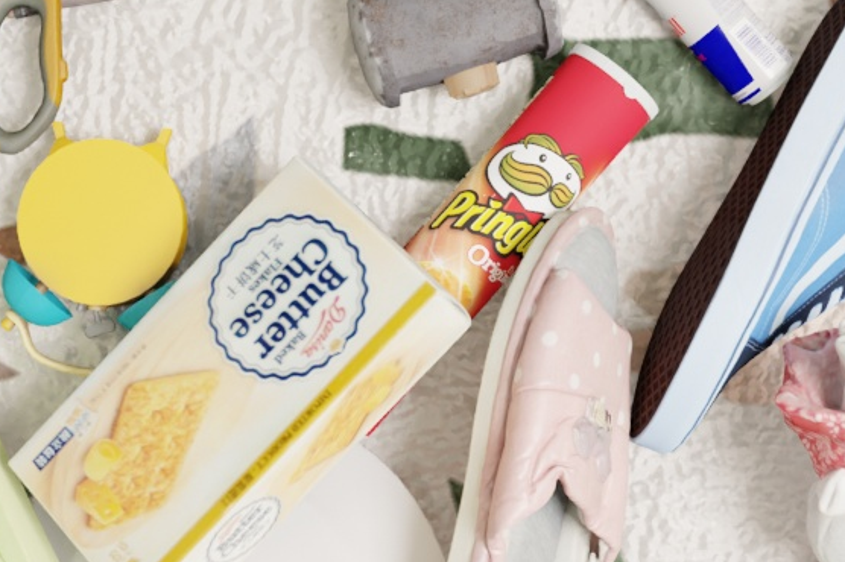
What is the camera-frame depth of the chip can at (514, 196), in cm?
69.2
